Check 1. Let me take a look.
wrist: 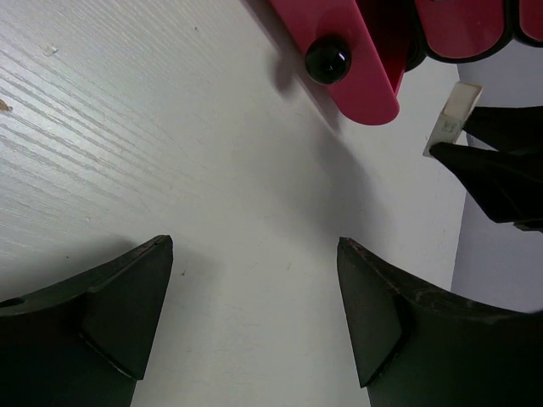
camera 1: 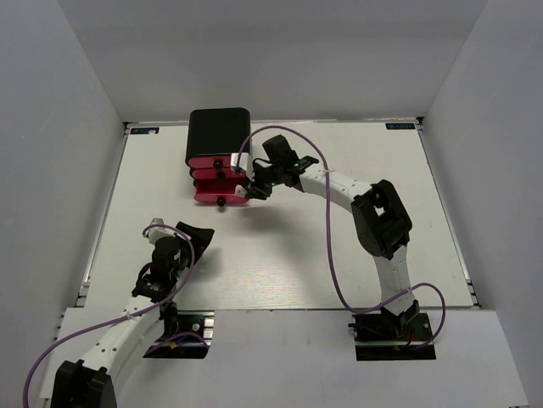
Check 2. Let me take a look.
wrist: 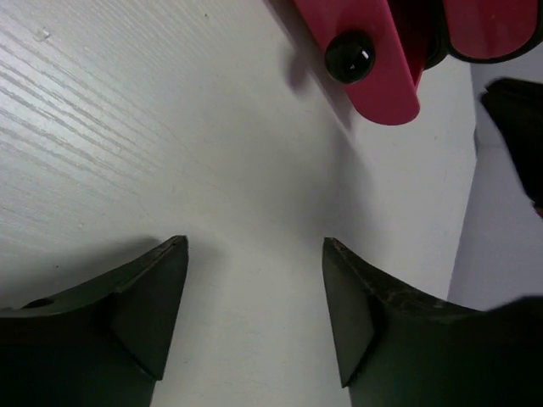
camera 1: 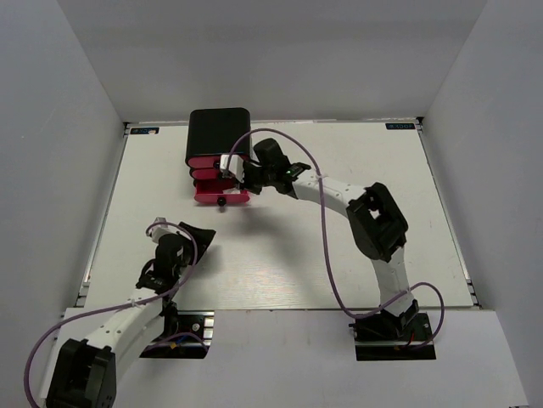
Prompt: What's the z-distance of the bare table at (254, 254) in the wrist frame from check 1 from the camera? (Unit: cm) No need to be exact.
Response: Roughly 23 centimeters

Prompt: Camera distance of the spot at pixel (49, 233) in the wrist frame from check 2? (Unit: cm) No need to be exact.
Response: Roughly 12 centimeters

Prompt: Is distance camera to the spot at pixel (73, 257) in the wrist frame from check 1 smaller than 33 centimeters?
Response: Yep

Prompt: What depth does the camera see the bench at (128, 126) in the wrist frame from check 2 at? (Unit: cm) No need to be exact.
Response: Roughly 14 centimeters

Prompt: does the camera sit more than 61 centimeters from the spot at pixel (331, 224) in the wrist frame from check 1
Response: Nope

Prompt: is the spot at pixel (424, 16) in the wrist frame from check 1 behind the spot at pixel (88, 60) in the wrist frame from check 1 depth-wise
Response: Yep

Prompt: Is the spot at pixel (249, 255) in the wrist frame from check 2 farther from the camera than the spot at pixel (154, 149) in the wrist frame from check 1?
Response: Yep

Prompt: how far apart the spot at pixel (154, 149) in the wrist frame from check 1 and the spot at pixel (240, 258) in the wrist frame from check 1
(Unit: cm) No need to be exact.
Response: Roughly 9 centimeters

